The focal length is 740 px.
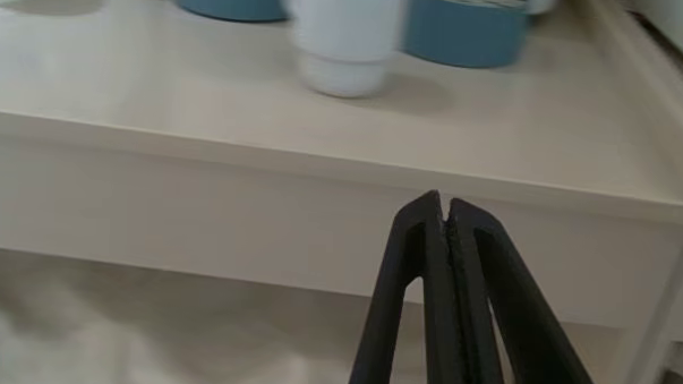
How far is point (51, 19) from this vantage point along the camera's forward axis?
1.939 ft

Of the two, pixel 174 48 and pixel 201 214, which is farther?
pixel 174 48

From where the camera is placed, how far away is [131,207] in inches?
18.61

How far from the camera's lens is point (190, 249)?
0.486 metres

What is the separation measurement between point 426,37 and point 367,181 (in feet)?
0.655

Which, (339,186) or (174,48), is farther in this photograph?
(174,48)

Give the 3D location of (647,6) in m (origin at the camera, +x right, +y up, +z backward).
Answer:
(0.319, 0.193, -0.766)

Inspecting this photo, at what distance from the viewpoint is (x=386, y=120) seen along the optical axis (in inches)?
19.44

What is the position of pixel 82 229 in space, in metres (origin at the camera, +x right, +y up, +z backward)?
(-0.167, -0.025, -0.487)

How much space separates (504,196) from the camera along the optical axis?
44.1 centimetres

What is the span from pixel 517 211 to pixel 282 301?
1.124 feet

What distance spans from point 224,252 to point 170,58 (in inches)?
6.21

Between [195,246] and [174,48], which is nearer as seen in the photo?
[195,246]

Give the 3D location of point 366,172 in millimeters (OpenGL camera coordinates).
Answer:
(16, 11, -442)

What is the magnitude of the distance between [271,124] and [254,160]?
36mm

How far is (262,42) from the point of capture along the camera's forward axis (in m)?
0.601

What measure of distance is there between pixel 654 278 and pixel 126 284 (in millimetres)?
494

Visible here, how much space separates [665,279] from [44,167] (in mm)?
398

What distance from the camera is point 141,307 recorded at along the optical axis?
28.13 inches

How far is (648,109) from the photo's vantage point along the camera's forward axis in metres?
0.522

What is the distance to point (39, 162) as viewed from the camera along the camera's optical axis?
1.516 ft
